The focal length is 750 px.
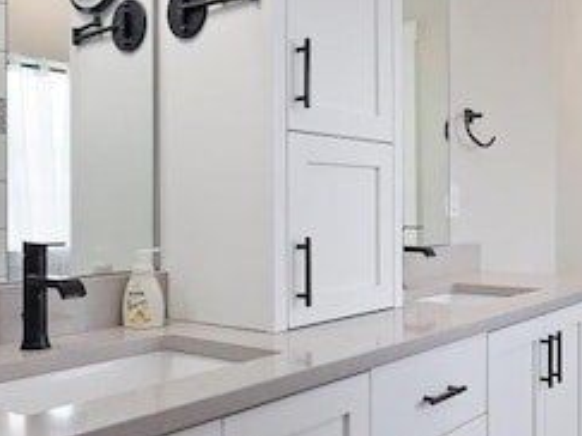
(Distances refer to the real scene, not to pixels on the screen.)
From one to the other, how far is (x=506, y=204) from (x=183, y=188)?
1784mm

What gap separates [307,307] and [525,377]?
0.62 metres

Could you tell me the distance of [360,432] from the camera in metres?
1.28

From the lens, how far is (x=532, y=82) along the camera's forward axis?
10.8 ft

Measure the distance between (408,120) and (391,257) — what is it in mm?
768

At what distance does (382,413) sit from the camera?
1.33m

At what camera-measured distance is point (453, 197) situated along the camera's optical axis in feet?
8.69

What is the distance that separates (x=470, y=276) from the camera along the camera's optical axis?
2.61 metres

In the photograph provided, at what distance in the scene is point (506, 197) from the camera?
305 cm

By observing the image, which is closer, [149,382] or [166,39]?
[149,382]

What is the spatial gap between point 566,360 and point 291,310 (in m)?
0.91

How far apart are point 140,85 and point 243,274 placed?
1.67ft

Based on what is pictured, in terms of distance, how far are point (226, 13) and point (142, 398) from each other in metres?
0.90

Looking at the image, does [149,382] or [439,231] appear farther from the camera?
[439,231]

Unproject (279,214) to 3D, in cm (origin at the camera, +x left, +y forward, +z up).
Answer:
(2, 152, 1)

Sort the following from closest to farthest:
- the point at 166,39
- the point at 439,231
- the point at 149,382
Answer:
the point at 149,382, the point at 166,39, the point at 439,231

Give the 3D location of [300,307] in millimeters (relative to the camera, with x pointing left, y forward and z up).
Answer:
(-23, 1575, -189)

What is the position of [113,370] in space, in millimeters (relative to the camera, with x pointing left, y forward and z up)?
(326, 1399, -282)

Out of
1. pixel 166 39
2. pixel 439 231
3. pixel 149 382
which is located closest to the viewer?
pixel 149 382

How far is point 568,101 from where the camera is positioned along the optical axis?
351 cm

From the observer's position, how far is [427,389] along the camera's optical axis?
146cm

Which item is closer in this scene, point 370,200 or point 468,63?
point 370,200

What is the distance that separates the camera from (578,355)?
2.09 metres
